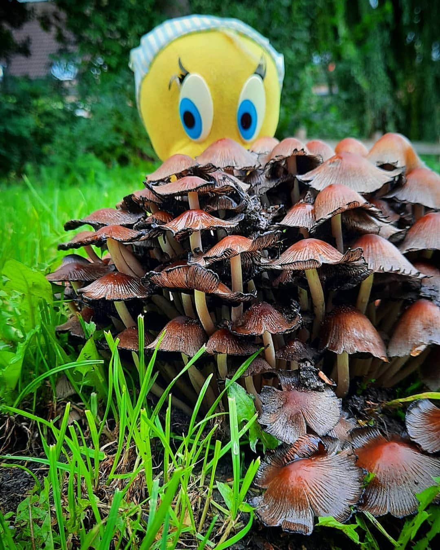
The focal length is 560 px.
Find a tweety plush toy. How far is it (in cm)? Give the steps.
Location: (205, 83)
Opposite edges: (135, 86), (281, 80)
Apparent size = √((281 − 135)² + (86 − 80)²) = 146 px
Real size ≈ 12.1 cm
Distance from the camera = focal length × real size ÷ apparent size = 560 × 12.1 ÷ 146 = 46.4 cm
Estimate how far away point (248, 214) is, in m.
0.306
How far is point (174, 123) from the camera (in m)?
0.471
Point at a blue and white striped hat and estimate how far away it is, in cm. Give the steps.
Location: (190, 27)
Opposite edges: (130, 50), (266, 38)
Apparent size = √((266 − 130)² + (50 − 38)²) = 137 px
Real size ≈ 11.4 cm
Distance from the camera = focal length × real size ÷ apparent size = 560 × 11.4 ÷ 137 = 46.6 cm
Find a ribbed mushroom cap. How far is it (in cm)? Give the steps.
Location: (306, 485)
Opposite edges: (249, 501), (361, 470)
Apparent size = √((361 − 249)² + (501 − 470)²) = 116 px
Real size ≈ 5.3 cm
Distance from the camera = focal length × real size ÷ apparent size = 560 × 5.3 ÷ 116 = 25.6 cm
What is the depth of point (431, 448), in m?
0.272
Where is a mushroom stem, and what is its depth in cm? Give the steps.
Location: (316, 300)
Opposite edges: (313, 269), (315, 337)
Apparent size = √((315 − 313)² + (337 − 269)²) = 68 px
Real size ≈ 3.8 cm
Distance from the camera = focal length × real size ÷ apparent size = 560 × 3.8 ÷ 68 = 31.3 cm
